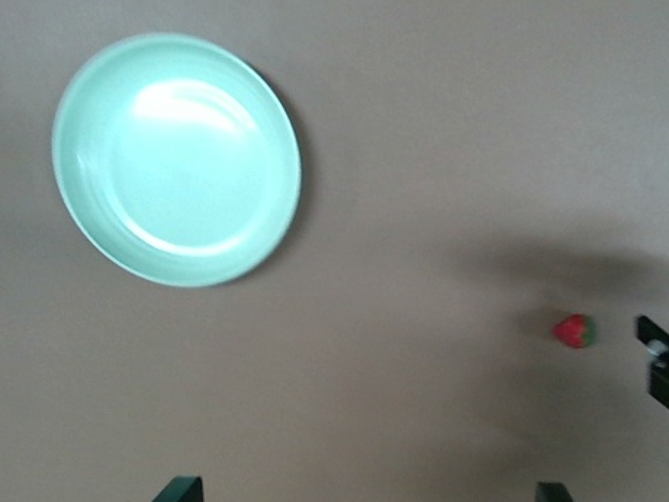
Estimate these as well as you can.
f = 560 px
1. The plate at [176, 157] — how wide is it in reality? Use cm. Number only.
20.2
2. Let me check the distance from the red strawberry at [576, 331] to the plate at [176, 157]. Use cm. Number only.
37.8
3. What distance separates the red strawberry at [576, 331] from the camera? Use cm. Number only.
50.2
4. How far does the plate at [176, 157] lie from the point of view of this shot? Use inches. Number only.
18.6
